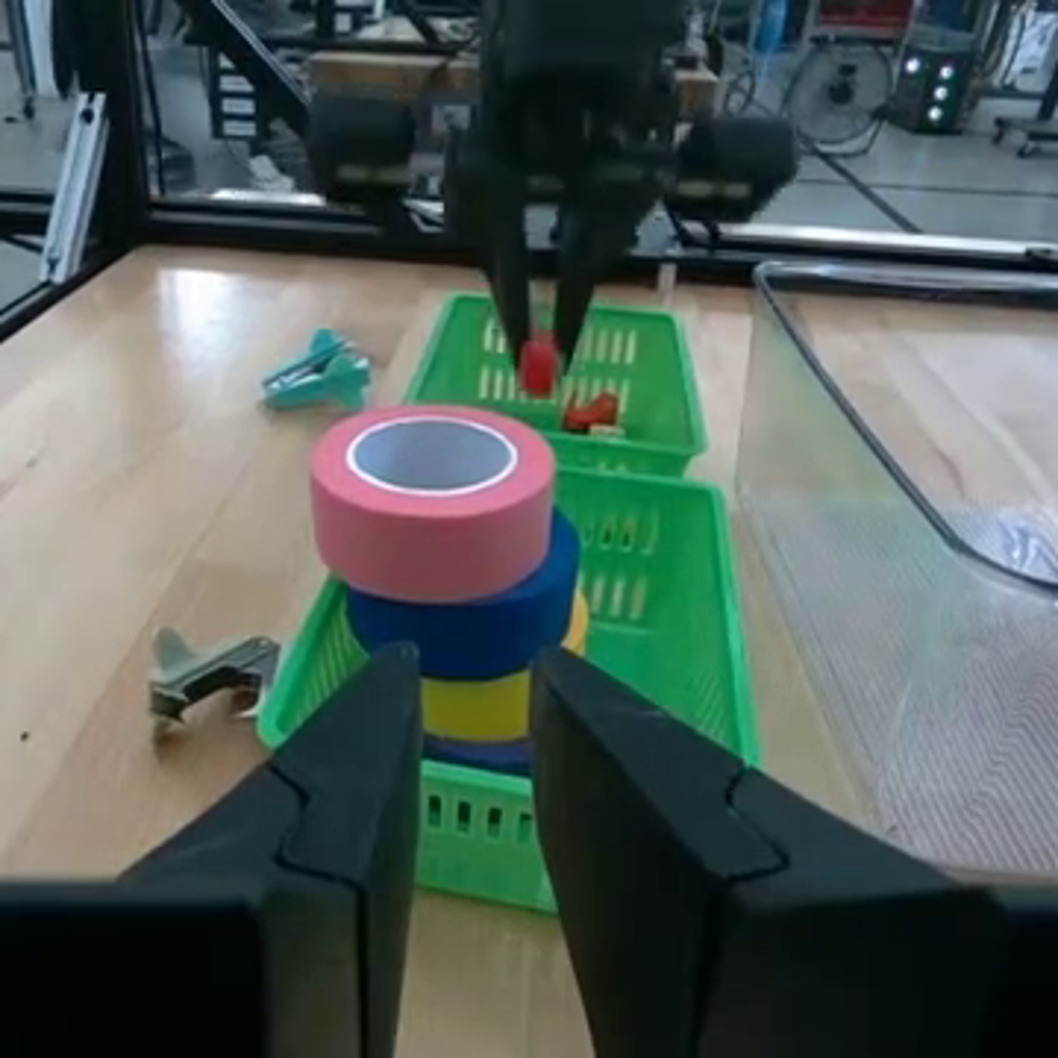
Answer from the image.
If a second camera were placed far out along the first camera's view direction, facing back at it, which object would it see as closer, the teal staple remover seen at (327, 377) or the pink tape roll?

the teal staple remover

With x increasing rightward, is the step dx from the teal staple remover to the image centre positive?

yes

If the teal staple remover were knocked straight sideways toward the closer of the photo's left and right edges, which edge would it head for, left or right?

left

